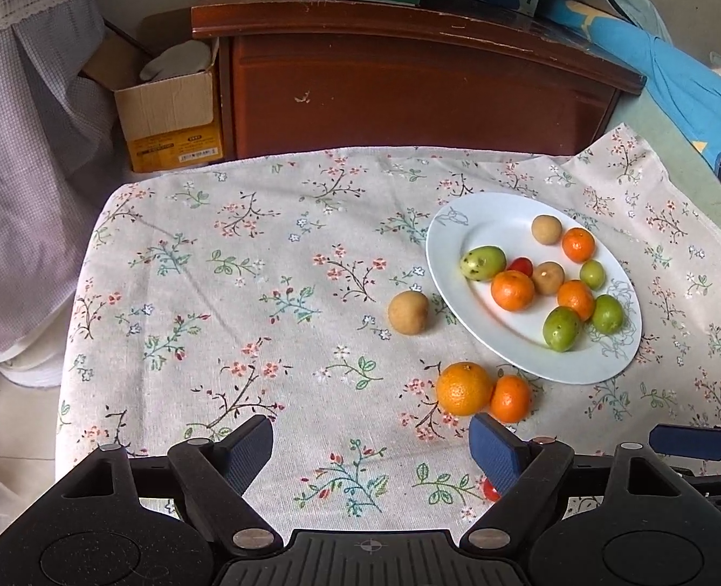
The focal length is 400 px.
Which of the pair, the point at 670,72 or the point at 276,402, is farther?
the point at 670,72

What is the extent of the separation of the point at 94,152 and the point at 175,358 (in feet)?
1.163

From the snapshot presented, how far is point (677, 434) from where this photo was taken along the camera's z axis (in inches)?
6.54

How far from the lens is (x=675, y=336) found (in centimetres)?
29.5

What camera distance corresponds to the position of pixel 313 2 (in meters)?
0.255

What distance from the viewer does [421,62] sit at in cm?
33.0

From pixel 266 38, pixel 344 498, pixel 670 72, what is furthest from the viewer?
pixel 670 72

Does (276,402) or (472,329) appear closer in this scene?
(276,402)

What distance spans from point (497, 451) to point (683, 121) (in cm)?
45.1

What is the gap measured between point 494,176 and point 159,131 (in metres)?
0.404

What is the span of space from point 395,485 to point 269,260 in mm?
186

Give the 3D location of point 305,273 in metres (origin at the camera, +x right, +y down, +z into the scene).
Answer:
(-0.041, -0.015, 0.296)

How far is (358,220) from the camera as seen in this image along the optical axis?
0.335 m

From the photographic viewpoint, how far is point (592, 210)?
415mm

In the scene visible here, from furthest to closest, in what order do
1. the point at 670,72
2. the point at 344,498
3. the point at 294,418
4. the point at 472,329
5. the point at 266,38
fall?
1. the point at 670,72
2. the point at 266,38
3. the point at 472,329
4. the point at 294,418
5. the point at 344,498

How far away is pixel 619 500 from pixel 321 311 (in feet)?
0.759

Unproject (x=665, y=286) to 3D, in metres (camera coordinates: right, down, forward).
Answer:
(0.334, -0.014, 0.351)

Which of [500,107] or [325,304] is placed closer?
[325,304]

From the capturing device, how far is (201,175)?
0.348m

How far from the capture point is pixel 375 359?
0.255 m

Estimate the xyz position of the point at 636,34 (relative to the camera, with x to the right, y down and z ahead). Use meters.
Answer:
(0.350, -0.347, 0.349)

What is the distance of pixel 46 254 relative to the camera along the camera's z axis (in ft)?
1.310

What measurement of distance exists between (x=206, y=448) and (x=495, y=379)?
207mm
